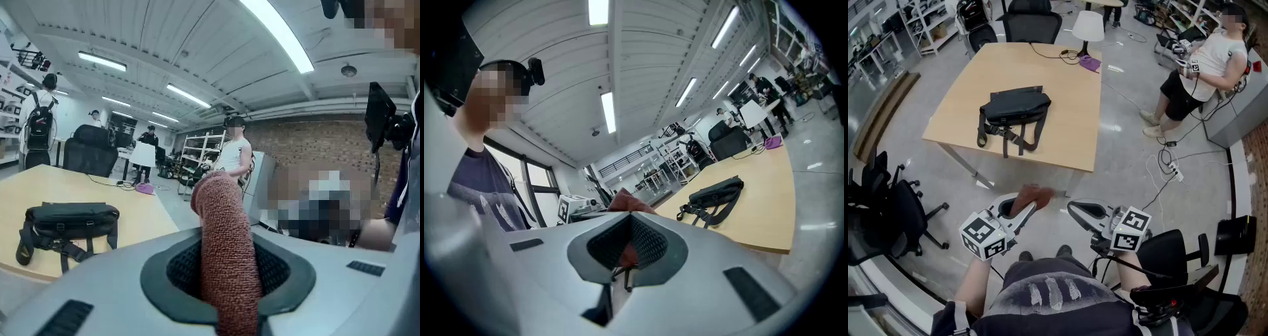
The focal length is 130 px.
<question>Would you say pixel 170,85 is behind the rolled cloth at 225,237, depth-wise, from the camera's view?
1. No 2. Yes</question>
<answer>2</answer>
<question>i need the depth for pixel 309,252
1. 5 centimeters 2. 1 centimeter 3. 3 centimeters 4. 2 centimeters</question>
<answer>1</answer>
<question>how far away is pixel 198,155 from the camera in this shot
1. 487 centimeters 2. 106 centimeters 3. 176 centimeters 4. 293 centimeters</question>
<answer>1</answer>
